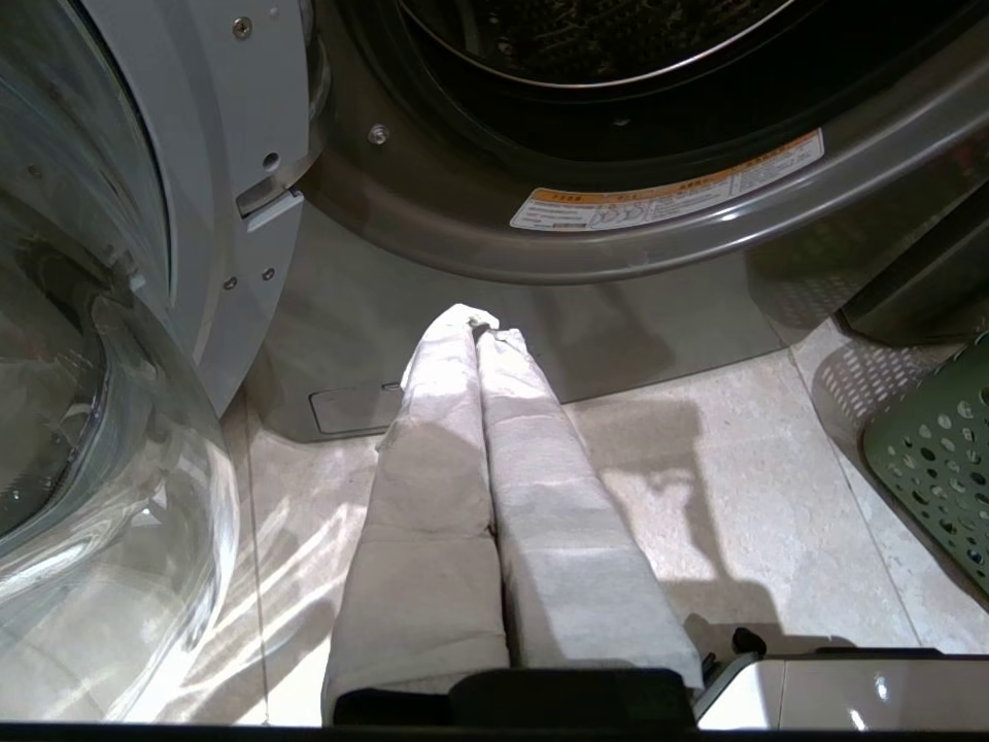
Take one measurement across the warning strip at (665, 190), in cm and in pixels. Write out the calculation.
Actual span ≈ 24.4 cm
Endpoints: (510, 224), (820, 158)
Apparent span = √((820 − 510)² + (224 − 158)²) = 317 px
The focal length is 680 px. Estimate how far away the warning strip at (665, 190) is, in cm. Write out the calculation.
Distance from the camera = focal length × actual span / apparent span = 680 × 24.4 / 317 = 52.3 cm
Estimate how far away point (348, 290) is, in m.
0.490
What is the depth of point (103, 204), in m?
0.257
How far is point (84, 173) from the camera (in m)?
0.247
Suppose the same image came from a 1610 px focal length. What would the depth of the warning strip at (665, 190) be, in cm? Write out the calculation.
Distance from the camera = focal length × actual span / apparent span = 1610 × 24.4 / 317 = 123.9 cm
